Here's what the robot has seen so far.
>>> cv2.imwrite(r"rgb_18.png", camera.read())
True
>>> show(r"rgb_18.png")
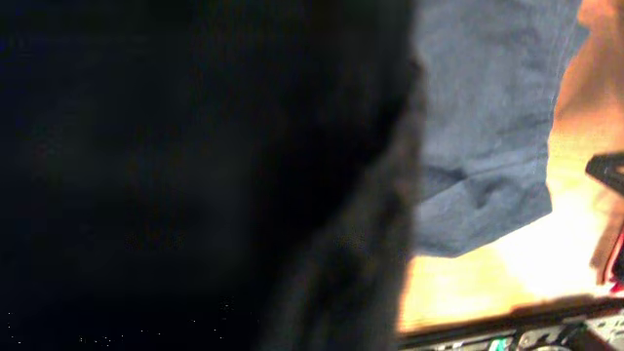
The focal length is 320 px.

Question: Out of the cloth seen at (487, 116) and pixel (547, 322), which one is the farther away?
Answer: Of the pair the cloth seen at (487, 116) and pixel (547, 322), the one farther out is pixel (547, 322).

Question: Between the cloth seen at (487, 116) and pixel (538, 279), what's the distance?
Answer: A straight line from the cloth seen at (487, 116) to pixel (538, 279) would be 273 mm long.

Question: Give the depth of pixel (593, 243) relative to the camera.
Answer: Seen from the camera, pixel (593, 243) lies at a depth of 446 mm.

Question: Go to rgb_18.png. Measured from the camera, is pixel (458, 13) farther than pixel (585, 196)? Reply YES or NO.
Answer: NO

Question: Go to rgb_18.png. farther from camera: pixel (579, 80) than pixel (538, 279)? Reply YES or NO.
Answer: NO

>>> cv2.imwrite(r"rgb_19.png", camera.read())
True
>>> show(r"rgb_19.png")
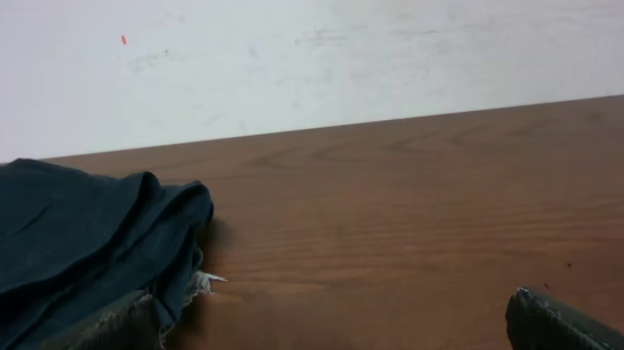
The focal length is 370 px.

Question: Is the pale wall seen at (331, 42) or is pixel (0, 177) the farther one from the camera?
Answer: Comparing the pale wall seen at (331, 42) with pixel (0, 177), the object at greater depth is the pale wall seen at (331, 42).

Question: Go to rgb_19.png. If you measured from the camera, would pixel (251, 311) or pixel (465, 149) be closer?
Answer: Of pixel (465, 149) and pixel (251, 311), the one nearer the lens is pixel (251, 311).

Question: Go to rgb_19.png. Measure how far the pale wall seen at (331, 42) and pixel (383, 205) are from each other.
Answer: Straight-line distance, the pale wall seen at (331, 42) to pixel (383, 205): 272 mm.

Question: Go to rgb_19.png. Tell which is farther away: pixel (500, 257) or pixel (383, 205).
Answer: Depth comparison of pixel (500, 257) and pixel (383, 205): the farther is pixel (383, 205).

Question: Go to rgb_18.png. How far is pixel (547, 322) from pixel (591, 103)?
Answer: Between pixel (547, 322) and pixel (591, 103), the distance is 307 mm.

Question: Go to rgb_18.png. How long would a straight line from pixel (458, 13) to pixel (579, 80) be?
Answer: The distance separating pixel (458, 13) and pixel (579, 80) is roughly 174 mm.

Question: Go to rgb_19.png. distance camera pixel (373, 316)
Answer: The distance between the lens and pixel (373, 316) is 289 mm.

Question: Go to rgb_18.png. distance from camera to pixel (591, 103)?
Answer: Measured from the camera, pixel (591, 103) is 351 mm away.

